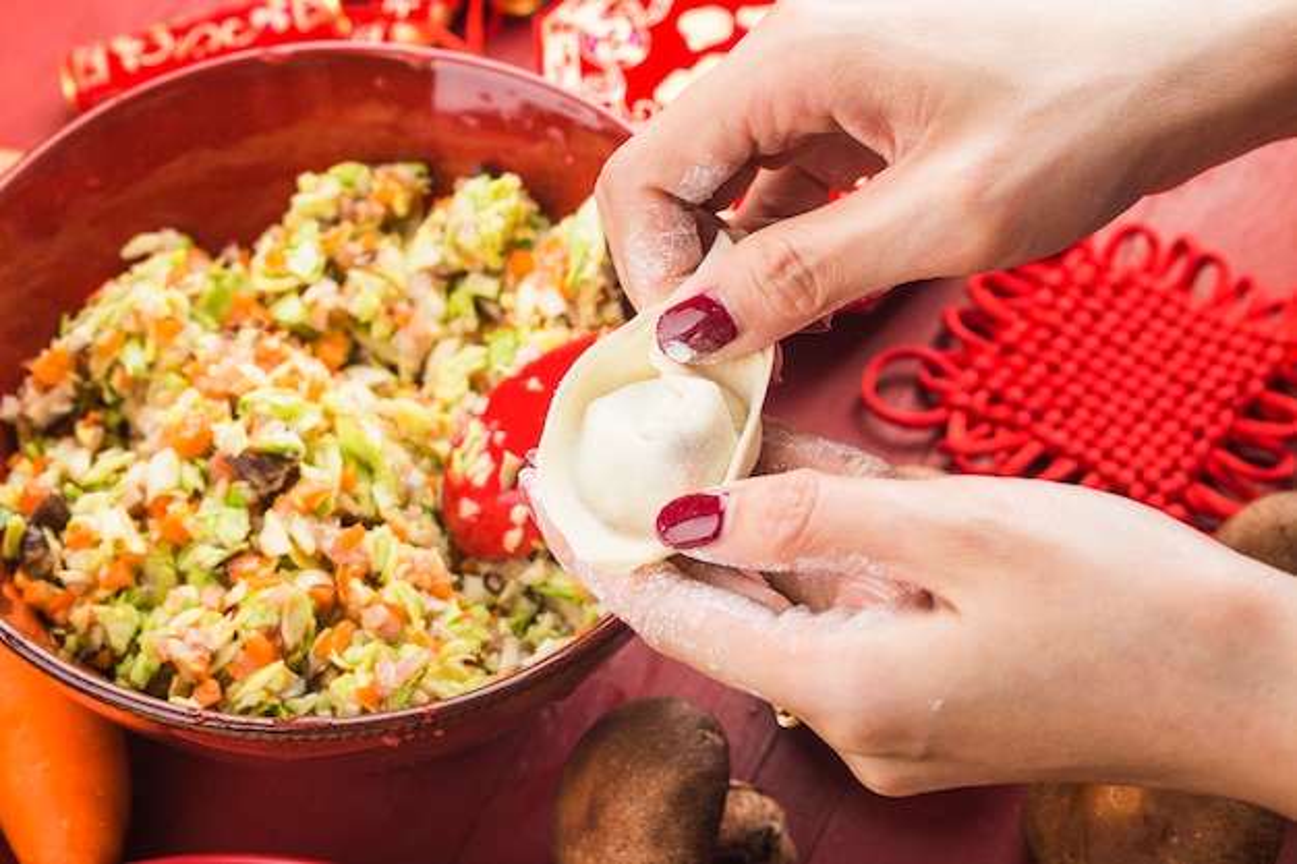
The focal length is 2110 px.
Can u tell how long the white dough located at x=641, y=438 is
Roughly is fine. roughly 75 millimeters
